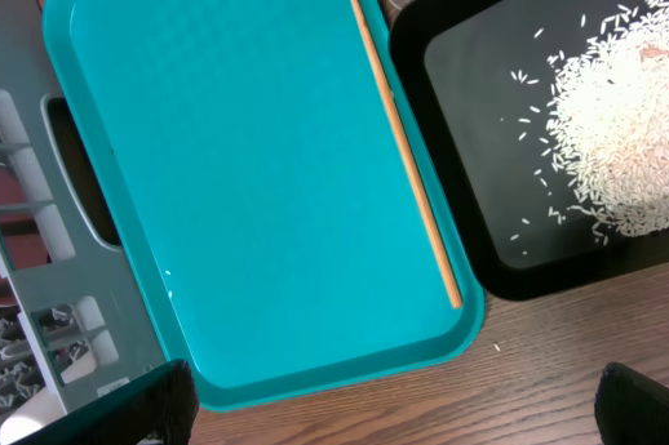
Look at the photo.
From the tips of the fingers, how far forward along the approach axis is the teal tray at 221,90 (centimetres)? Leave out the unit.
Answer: 28.4
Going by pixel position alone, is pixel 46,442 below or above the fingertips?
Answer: below
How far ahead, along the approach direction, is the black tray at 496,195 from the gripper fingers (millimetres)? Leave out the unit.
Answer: 191
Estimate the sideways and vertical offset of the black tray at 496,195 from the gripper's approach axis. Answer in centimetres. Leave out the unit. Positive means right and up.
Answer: (+6.7, -2.3)
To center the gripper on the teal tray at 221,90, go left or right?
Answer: left
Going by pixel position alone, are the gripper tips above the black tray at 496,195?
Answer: no
